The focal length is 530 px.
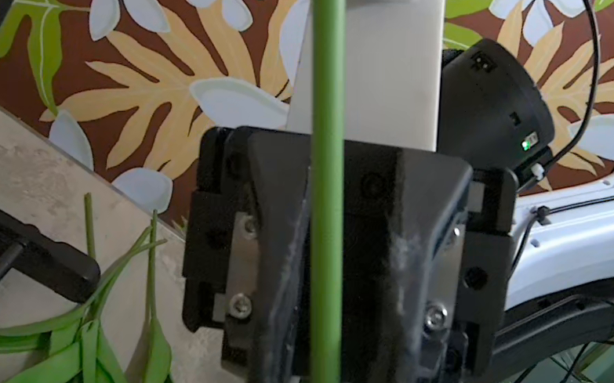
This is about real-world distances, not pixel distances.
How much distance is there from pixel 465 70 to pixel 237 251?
0.15 meters

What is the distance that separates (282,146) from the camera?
0.466ft

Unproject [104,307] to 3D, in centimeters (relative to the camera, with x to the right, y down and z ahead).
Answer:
(-17.7, 9.6, 47.4)

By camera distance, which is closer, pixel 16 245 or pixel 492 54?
pixel 492 54

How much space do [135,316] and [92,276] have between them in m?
0.06

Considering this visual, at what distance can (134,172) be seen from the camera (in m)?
0.68

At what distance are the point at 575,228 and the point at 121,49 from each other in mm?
512

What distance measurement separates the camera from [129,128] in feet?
2.15

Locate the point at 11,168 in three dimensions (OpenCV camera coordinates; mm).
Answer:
(-283, -21, 521)

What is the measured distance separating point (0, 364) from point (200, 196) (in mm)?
285

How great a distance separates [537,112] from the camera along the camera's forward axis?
0.764 feet

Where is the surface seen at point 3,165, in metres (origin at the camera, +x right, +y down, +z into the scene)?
(-0.288, -0.023, 0.518)

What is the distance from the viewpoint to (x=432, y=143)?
0.18m

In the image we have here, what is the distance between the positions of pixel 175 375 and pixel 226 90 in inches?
12.14

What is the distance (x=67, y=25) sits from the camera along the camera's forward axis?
2.014 feet

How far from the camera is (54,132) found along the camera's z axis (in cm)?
66.6

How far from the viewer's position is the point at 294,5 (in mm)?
587

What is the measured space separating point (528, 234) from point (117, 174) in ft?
1.71

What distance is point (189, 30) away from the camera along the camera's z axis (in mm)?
607
